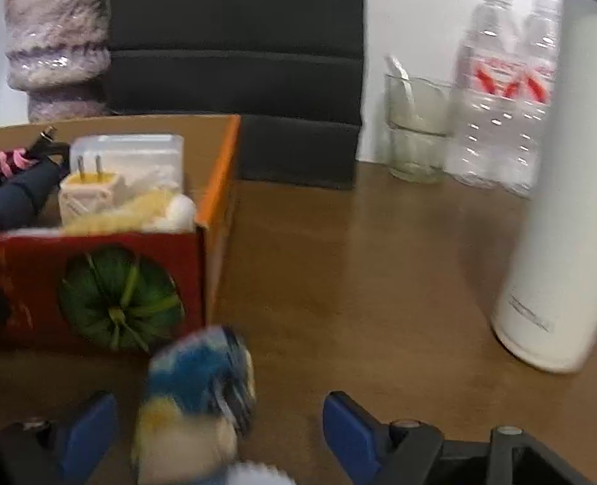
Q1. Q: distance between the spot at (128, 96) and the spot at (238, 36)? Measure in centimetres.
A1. 13.0

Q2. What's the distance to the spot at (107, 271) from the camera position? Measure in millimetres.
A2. 186

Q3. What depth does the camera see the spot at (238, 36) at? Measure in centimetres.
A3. 40.9

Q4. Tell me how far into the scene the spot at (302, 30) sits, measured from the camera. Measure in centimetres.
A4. 39.5

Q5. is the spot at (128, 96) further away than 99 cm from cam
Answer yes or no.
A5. No.

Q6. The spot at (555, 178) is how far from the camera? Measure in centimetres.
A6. 20.3

